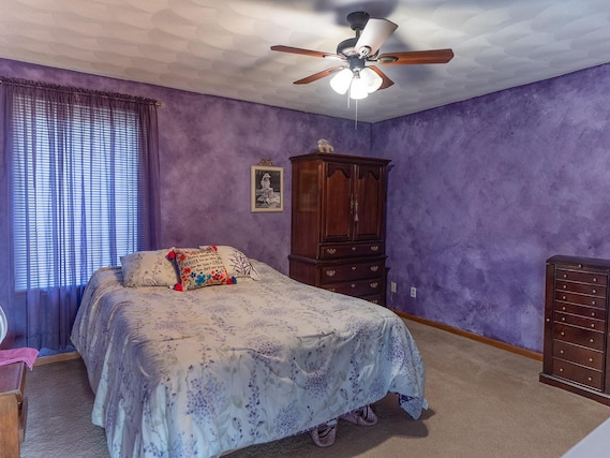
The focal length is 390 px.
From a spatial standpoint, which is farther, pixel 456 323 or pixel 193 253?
pixel 456 323

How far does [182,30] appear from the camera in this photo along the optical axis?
2398 millimetres

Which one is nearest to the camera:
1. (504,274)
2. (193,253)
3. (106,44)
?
(106,44)

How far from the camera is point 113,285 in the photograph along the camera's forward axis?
282cm

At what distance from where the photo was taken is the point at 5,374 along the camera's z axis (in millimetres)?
1767

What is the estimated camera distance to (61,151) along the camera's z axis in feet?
10.2

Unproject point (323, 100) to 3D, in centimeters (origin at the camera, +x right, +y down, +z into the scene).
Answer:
(19, -131, 396)

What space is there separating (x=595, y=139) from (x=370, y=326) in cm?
239

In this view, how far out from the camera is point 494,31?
2368 mm

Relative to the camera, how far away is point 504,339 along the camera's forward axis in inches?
145

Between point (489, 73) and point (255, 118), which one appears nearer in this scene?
point (489, 73)

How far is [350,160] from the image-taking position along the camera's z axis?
4099 millimetres

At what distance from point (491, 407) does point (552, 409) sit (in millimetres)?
400

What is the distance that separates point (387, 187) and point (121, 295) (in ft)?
11.0

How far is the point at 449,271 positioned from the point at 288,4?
313 cm

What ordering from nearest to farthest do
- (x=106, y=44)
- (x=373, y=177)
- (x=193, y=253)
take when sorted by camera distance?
(x=106, y=44), (x=193, y=253), (x=373, y=177)

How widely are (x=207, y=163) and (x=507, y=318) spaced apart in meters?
3.21

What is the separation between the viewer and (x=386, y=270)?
4449 mm

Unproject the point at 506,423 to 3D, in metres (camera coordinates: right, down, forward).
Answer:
(1.25, 1.20, 2.40)

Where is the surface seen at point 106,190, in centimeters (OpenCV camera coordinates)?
(-168, -33, 331)

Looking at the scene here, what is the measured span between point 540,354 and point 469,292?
2.73 ft

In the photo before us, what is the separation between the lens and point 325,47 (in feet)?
8.71

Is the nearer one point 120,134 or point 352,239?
point 120,134
